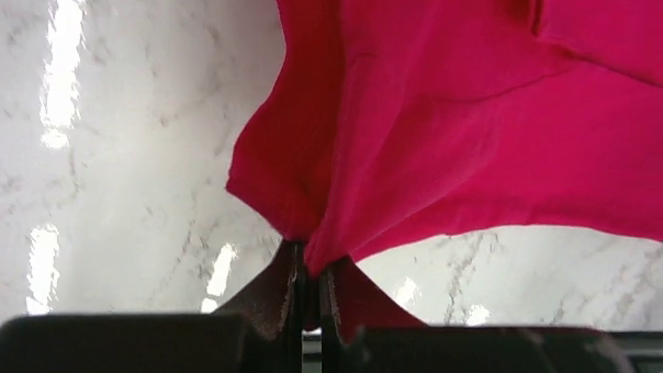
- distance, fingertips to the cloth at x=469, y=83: 13.0 centimeters
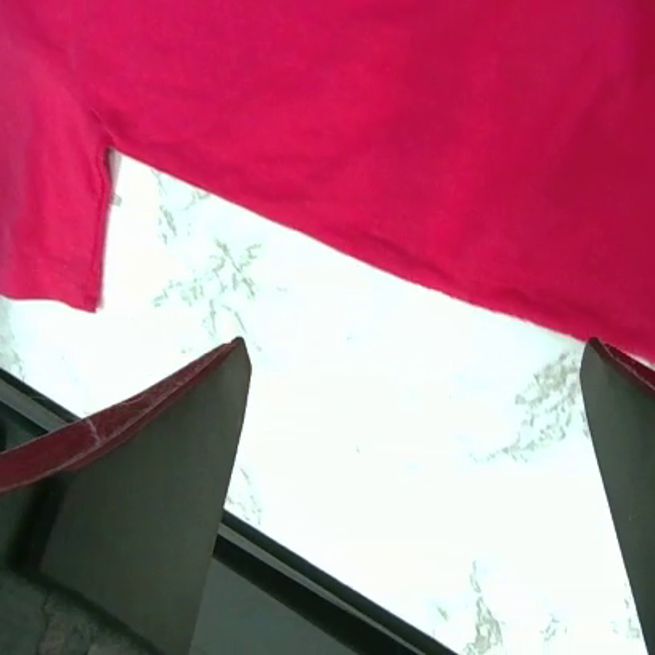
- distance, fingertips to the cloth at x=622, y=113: 11.1 centimeters
